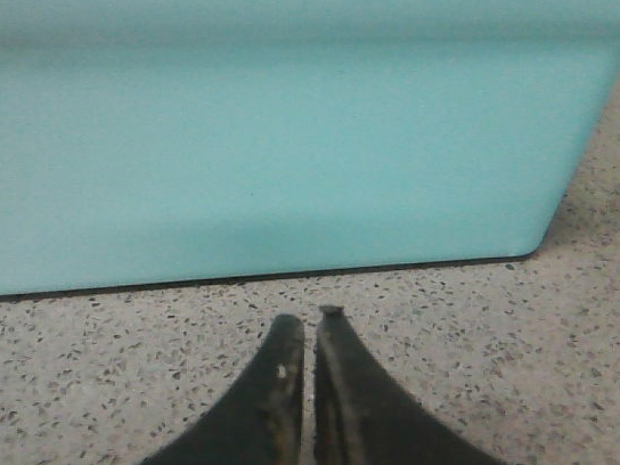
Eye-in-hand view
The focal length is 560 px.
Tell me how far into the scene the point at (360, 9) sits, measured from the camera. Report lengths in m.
Roughly 0.144 m from the viewpoint.

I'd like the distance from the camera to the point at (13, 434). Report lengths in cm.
Roughly 15.3 cm from the viewpoint.

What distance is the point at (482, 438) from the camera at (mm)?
159 mm from the camera.

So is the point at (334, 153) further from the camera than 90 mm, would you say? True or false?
true

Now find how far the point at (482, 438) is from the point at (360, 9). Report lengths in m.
The distance is about 0.121 m.

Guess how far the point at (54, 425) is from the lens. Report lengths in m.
Maybe 0.155 m.

